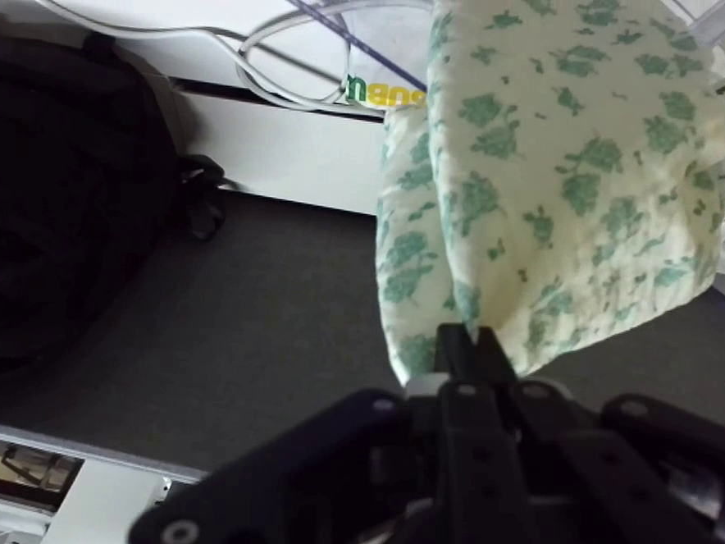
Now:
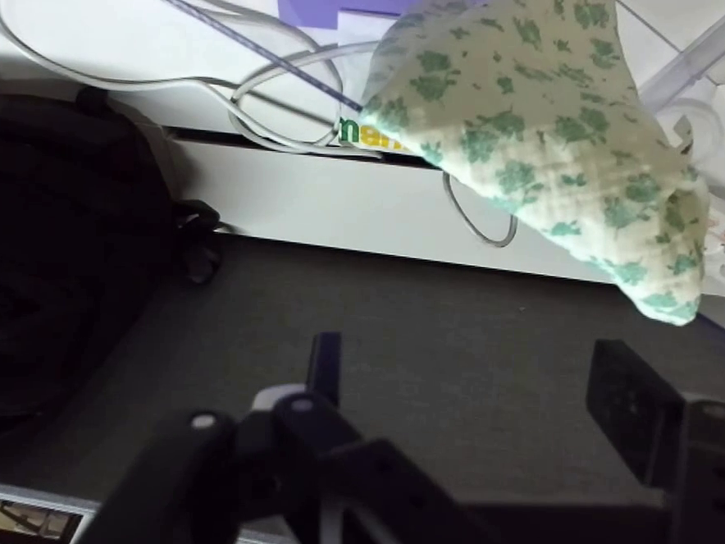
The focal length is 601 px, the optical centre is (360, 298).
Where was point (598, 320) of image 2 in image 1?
hidden
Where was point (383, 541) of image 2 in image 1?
on the gripper
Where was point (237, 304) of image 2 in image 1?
[239, 261]
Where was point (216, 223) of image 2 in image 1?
[220, 179]
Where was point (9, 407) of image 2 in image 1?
[11, 348]
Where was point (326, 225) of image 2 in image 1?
[330, 185]
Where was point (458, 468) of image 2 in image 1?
hidden
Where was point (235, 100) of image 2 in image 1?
[243, 52]
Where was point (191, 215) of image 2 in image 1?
[196, 170]
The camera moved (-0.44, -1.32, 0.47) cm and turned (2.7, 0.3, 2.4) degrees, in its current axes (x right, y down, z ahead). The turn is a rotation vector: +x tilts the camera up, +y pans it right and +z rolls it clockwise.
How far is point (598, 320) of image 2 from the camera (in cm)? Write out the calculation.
Same point in image 1: hidden, so can't triangulate
Depth ~ 82.1 cm
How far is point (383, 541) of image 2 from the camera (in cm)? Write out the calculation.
Same point in image 1: it moves with the camera, so can't triangulate
Depth ~ 8.3 cm
